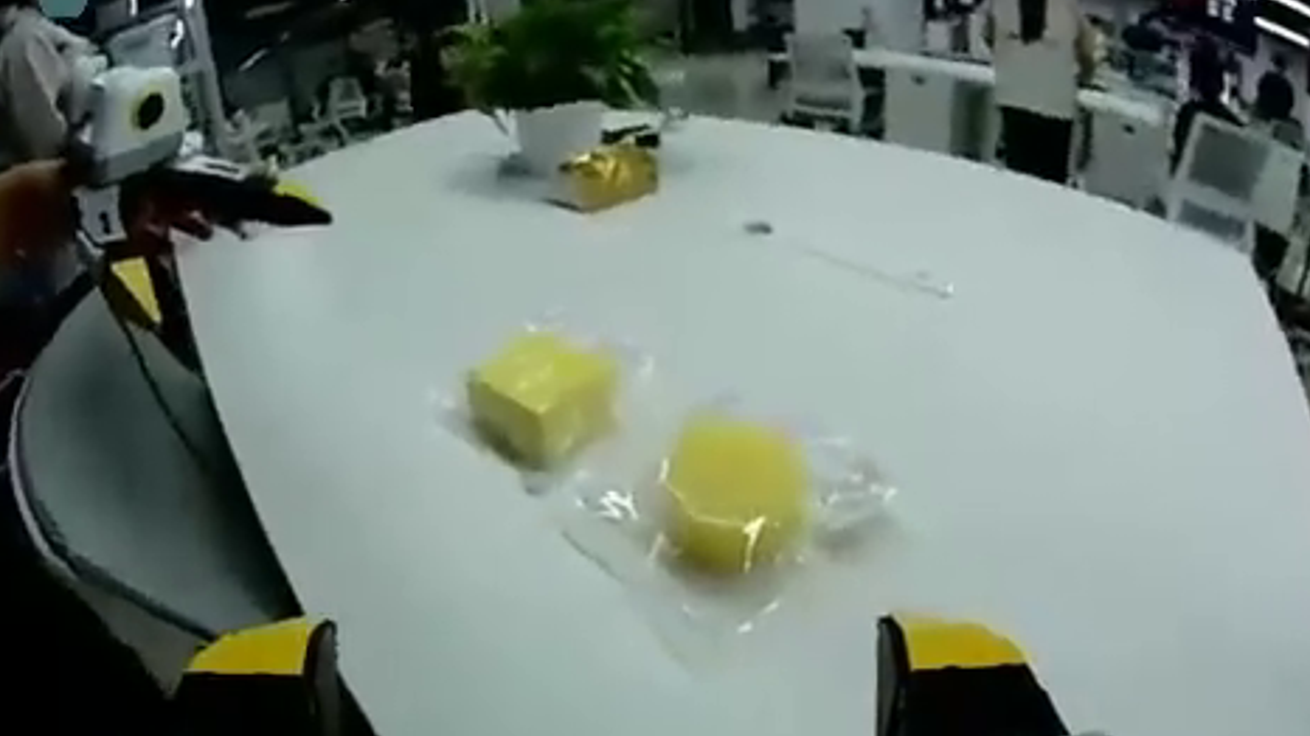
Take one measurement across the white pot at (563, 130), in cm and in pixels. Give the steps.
True span ~ 13.5 cm
Opposite edges: (519, 144), (600, 131)
Span in pixels = sqrt((600 - 519)**2 + (144 - 131)**2) = 82 px
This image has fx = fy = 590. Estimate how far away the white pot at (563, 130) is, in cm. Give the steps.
Depth = focal length * true span / span in pixels = 590 * 13.5 / 82 = 97.1 cm
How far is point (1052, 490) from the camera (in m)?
0.286
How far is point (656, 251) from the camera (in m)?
0.653
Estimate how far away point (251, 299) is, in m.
0.732
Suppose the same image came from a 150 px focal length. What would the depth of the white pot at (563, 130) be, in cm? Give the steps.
Depth = focal length * true span / span in pixels = 150 * 13.5 / 82 = 24.7 cm
